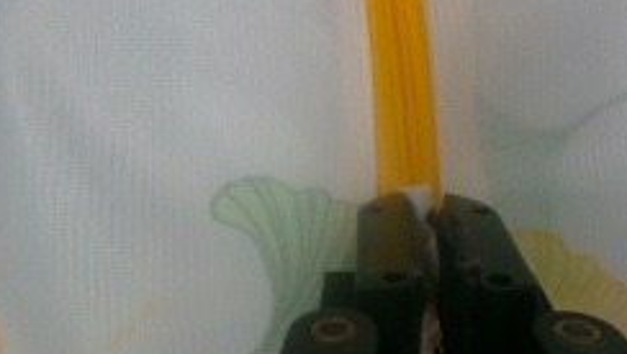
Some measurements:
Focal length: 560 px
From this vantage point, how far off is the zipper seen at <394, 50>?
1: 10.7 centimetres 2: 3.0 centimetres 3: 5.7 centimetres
1
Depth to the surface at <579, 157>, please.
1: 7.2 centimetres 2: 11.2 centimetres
2
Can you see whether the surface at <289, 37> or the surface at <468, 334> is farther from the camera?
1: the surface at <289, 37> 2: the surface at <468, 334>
1
